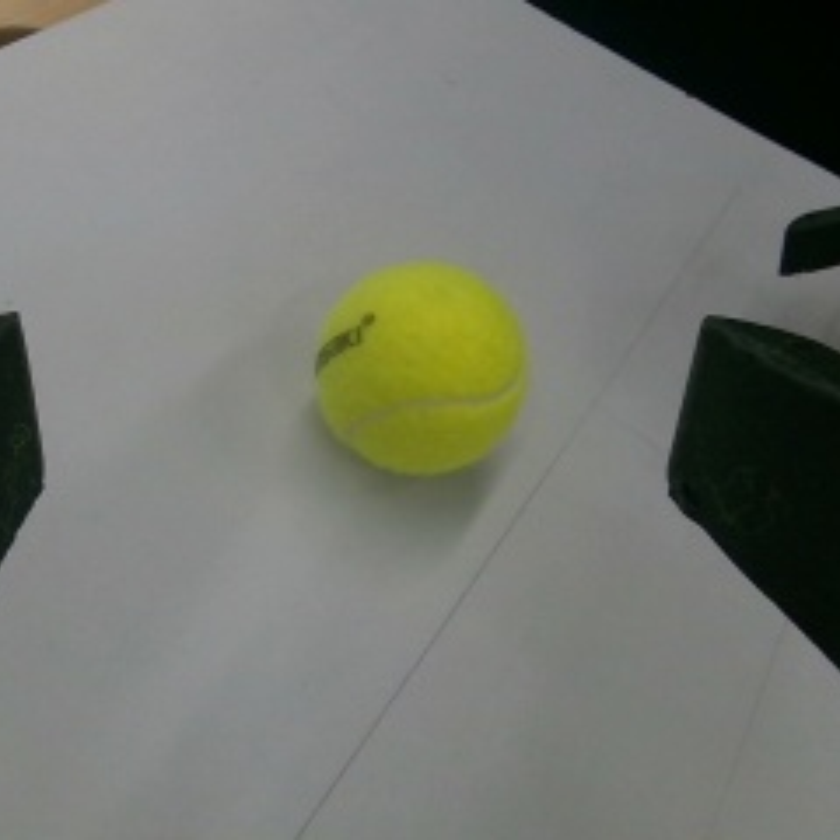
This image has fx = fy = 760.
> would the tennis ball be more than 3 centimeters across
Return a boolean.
True
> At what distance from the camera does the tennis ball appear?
21.1 centimeters
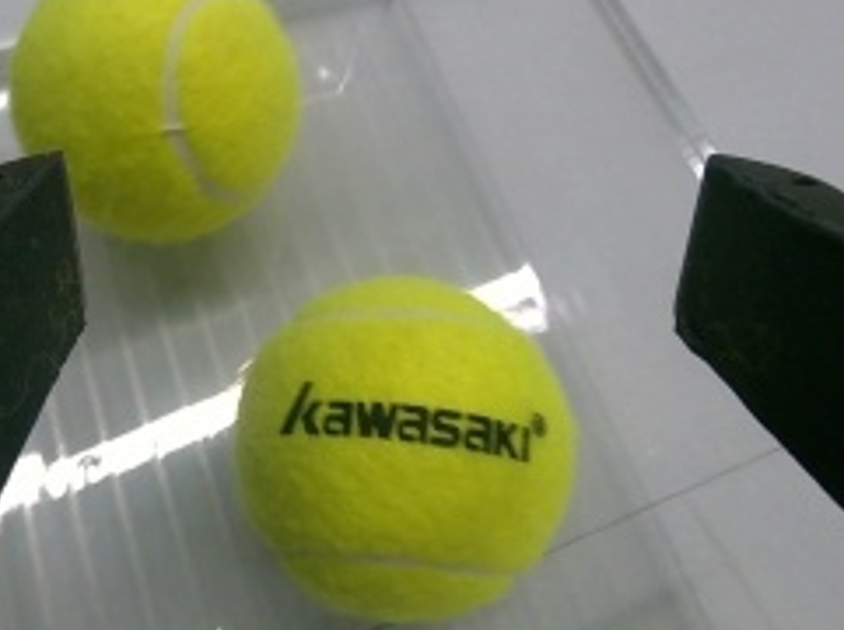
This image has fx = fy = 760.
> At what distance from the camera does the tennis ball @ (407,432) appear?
12.5 centimeters
